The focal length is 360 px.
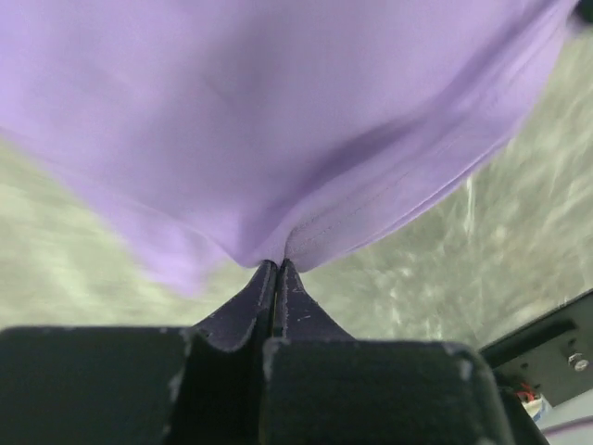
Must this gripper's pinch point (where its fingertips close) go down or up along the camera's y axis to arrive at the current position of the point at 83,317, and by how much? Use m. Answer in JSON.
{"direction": "down", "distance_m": 0.040}

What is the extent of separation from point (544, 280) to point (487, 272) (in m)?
0.050

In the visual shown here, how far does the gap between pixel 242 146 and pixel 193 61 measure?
0.138ft

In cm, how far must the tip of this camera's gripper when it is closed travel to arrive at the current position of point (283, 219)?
4.9

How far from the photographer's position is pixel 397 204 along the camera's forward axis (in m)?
0.192

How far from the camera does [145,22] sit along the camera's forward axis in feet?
0.473

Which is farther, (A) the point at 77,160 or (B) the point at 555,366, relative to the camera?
(B) the point at 555,366

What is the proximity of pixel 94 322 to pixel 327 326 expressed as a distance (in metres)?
0.200

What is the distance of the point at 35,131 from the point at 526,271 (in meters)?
0.302

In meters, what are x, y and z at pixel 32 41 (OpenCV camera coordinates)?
(-0.105, -0.073, 0.143)

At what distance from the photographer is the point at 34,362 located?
3.2cm

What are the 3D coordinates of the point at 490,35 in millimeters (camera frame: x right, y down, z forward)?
(86, -83, 157)

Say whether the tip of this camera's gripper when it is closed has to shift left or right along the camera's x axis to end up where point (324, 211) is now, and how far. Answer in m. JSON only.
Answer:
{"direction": "right", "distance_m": 0.021}

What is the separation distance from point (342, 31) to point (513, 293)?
8.69 inches

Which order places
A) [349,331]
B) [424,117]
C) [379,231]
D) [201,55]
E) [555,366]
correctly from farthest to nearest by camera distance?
[555,366] > [349,331] > [379,231] > [424,117] > [201,55]

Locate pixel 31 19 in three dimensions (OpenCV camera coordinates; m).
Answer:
(-0.102, -0.080, 0.140)

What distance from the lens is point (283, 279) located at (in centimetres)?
11.9

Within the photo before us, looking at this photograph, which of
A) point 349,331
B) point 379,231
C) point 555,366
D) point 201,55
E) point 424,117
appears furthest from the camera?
point 555,366

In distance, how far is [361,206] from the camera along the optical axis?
7.43 inches

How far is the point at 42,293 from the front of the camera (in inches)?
8.25

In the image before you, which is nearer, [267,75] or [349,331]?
[267,75]

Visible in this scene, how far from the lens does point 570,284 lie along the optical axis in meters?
0.264

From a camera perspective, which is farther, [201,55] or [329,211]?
[329,211]

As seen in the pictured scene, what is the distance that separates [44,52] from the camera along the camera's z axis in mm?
146

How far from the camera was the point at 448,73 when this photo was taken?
0.165 metres

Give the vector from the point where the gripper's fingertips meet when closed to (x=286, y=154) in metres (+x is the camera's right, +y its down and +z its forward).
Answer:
(0.002, -0.052, 0.029)

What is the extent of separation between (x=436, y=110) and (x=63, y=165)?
7.12 inches
